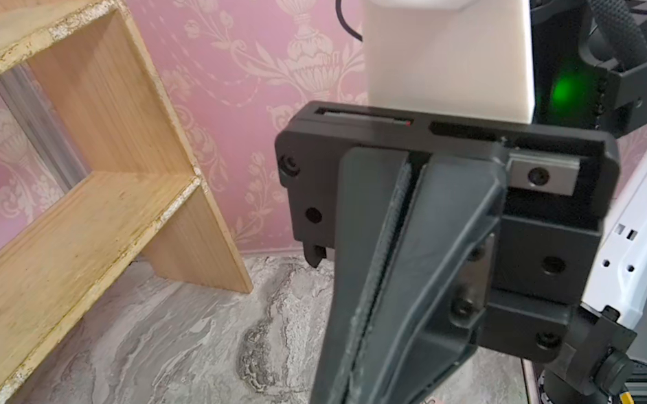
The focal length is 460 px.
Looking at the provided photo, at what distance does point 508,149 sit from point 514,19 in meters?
0.032

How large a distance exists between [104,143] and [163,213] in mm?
164

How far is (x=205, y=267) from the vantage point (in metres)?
0.741

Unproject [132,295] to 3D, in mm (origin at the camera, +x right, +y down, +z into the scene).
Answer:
(-332, 156, 803)

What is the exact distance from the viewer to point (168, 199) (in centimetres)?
58.5

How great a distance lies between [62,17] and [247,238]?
0.492 meters

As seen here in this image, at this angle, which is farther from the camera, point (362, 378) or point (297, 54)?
point (297, 54)

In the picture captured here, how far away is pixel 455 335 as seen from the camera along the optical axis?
13.8cm

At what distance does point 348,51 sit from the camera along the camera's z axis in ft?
2.120

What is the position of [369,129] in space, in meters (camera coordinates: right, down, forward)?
(0.014, -0.020, 0.144)

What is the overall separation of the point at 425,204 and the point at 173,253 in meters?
0.699

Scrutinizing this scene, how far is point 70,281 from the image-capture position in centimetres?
50.1

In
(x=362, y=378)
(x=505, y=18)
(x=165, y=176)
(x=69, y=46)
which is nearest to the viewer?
(x=362, y=378)

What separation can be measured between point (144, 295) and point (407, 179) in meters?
0.761

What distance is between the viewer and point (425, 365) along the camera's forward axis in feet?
0.428

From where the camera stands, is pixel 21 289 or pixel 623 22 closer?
pixel 623 22

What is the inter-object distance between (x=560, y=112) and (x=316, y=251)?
0.454ft

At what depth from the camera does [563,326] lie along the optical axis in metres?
0.139

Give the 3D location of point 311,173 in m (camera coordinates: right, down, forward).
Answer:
(-0.004, -0.008, 0.152)

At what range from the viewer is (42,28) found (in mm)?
434

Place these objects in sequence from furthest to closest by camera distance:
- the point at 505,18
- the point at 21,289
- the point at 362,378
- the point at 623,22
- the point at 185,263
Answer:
1. the point at 185,263
2. the point at 21,289
3. the point at 623,22
4. the point at 505,18
5. the point at 362,378

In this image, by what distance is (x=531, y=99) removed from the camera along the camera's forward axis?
138 millimetres

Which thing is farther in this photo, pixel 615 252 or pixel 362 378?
pixel 615 252
